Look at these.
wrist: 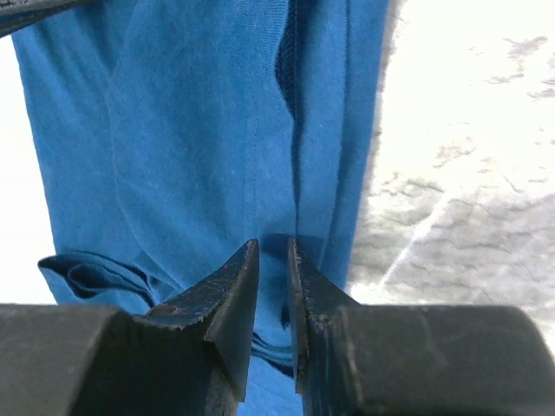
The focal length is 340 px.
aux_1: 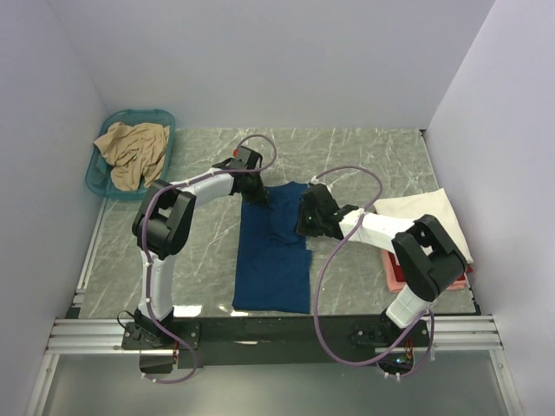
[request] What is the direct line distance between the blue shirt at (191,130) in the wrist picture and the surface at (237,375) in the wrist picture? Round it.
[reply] 0.10 metres
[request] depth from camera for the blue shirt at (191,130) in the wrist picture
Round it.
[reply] 0.15 metres
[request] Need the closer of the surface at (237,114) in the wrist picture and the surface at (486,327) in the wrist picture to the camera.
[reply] the surface at (486,327) in the wrist picture
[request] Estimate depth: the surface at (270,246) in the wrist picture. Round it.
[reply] 0.15 metres
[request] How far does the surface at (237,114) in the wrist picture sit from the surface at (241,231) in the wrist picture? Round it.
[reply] 0.05 metres
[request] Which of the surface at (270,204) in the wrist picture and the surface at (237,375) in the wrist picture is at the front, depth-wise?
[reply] the surface at (237,375) in the wrist picture
